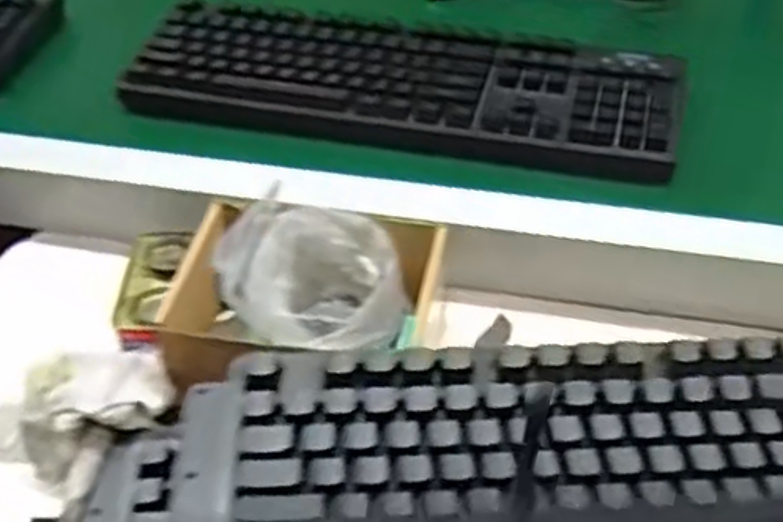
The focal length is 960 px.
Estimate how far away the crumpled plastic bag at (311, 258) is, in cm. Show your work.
Edges: (212, 266), (400, 266)
True size: about 12.0 cm
Size in the image = 400 - 212 = 188 px
Depth = focal length * true size / size in the image = 960 * 12.0 / 188 = 61.3 cm
